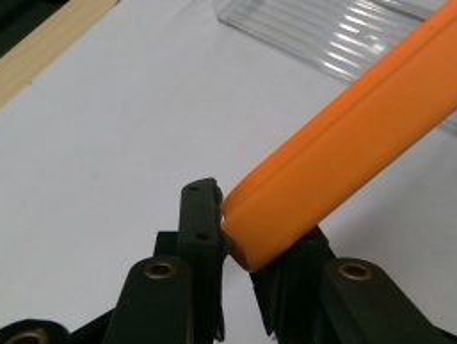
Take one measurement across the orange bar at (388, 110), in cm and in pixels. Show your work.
Actual size ≈ 1.8 cm
Edges: (361, 77), (414, 142)
Size in the image = √((414 - 361)² + (142 - 77)²) = 84 px
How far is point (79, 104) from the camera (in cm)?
35.1
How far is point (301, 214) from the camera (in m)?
0.088
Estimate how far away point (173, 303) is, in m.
0.066
